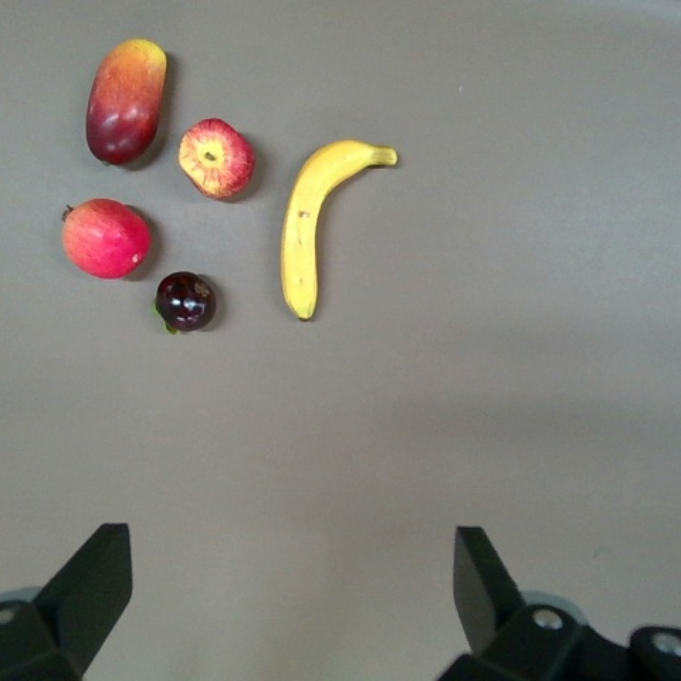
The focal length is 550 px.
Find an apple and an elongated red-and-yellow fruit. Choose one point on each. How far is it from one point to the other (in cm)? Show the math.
Apple: pixel (216, 156), depth: about 50.7 cm
Elongated red-and-yellow fruit: pixel (128, 85), depth: about 51.0 cm
Difference across the image: about 10.8 cm
Depth difference = 51.0 - 50.7 = 0.3 cm
Total distance = sqrt(difference across the image^2 + depth difference^2) = sqrt(10.8^2 + 0.3^2) = 10.8 cm
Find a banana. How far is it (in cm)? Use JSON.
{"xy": [336, 162], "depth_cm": 53.2}
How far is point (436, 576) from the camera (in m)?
0.63
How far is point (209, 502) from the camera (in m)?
0.62
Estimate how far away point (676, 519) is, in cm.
61.0
